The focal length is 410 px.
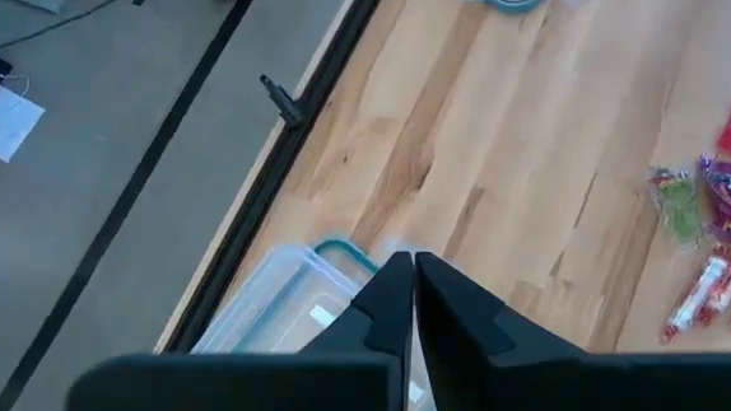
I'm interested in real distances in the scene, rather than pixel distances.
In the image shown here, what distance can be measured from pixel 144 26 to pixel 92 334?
1238 millimetres

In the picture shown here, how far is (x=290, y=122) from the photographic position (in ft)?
1.415

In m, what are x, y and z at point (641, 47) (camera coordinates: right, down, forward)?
(0.261, -0.150, 0.376)

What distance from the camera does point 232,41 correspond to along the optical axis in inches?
62.49

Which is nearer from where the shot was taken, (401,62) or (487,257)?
(487,257)

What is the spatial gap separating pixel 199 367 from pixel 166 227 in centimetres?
151.3

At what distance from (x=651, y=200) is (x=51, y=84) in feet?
7.174

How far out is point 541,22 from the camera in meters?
0.413

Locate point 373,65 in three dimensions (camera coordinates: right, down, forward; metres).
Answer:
(0.009, -0.154, 0.452)

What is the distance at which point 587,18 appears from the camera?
1.314ft

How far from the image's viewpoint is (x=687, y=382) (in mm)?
34

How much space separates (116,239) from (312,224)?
1310 millimetres

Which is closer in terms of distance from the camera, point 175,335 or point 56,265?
point 175,335

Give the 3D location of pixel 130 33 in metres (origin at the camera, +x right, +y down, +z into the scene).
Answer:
(-0.992, -0.727, 1.749)

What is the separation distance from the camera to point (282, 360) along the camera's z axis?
35mm

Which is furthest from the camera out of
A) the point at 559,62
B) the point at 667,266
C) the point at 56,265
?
the point at 56,265

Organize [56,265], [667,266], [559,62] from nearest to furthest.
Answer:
[667,266]
[559,62]
[56,265]

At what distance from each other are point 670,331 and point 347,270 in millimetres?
263

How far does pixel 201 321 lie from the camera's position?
40.4 cm

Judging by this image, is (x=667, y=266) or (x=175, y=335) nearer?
(x=667, y=266)

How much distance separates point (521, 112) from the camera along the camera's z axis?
1.274 feet

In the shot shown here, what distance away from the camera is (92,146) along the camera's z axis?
63.08 inches

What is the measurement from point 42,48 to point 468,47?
2180 mm
